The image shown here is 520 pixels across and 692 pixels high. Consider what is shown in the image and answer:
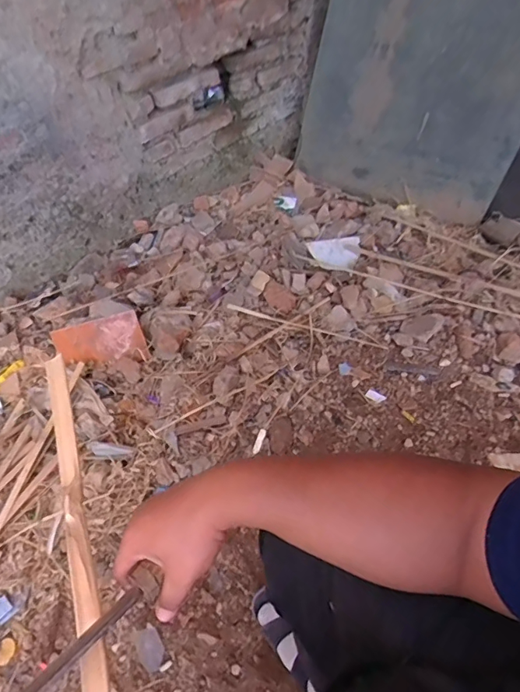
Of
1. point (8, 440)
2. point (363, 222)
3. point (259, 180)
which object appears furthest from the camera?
point (259, 180)

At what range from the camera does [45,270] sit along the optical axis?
1.344m

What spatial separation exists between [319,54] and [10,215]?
1.123 meters

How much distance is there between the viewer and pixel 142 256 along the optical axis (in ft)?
4.637

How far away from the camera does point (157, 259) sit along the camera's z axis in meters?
1.409

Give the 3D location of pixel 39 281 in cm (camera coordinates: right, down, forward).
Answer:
(-64.3, -18.7, 134.7)

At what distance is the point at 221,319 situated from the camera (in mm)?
1196

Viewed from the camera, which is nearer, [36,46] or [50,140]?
[36,46]

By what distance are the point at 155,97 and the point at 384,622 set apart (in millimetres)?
1382

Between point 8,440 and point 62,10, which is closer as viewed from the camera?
point 8,440

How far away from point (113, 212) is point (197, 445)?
0.786 meters

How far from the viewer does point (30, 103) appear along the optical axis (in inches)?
43.19

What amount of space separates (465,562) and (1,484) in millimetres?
852

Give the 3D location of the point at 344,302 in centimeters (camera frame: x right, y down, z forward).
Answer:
(22.1, -11.3, 121.1)

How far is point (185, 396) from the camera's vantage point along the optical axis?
1.022m

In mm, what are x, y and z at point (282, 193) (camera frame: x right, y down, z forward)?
(79, -523, 1582)

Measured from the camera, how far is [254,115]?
1.592 m

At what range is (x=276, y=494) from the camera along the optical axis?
1.268ft

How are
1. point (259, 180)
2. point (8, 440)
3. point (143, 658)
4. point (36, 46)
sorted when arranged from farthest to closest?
point (259, 180), point (36, 46), point (8, 440), point (143, 658)

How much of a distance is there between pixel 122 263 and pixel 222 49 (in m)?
0.716

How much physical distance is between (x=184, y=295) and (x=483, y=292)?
76.7cm

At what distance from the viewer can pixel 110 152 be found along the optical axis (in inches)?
50.53

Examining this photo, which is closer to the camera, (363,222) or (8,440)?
(8,440)
